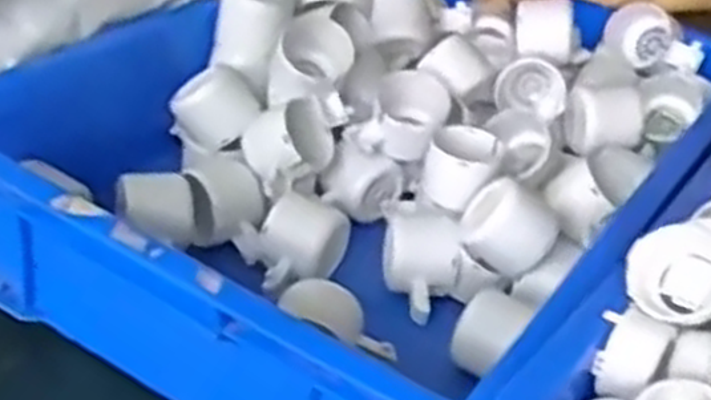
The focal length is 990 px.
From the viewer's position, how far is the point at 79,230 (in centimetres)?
56.9

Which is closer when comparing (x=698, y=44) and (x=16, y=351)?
(x=16, y=351)

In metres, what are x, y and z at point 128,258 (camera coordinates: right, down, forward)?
(-0.128, 0.033, 0.561)

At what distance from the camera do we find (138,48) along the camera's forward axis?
0.767m

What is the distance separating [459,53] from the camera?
0.834 metres

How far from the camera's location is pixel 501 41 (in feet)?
2.982

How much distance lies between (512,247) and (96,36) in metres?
0.341

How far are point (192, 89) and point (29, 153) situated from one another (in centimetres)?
13.3

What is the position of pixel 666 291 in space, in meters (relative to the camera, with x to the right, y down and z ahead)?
(0.177, 0.052, 0.561)

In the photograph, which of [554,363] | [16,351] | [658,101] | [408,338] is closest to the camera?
[554,363]

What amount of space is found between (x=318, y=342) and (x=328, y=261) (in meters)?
0.181

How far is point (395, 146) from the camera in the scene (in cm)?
77.0

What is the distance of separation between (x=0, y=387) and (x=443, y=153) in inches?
13.74

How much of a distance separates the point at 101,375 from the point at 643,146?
1.532 ft

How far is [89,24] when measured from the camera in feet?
2.479

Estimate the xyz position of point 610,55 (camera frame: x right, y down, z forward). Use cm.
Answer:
(22.8, -12.9, 88.9)

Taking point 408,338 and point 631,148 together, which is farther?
point 631,148

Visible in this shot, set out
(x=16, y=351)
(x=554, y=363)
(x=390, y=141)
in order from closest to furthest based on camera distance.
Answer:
(x=554, y=363) < (x=16, y=351) < (x=390, y=141)

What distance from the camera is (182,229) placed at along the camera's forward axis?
0.700 metres

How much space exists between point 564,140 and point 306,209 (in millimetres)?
238

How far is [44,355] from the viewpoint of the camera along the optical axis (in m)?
0.631

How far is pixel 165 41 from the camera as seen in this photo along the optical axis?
2.589 feet

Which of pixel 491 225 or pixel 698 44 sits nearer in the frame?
pixel 491 225
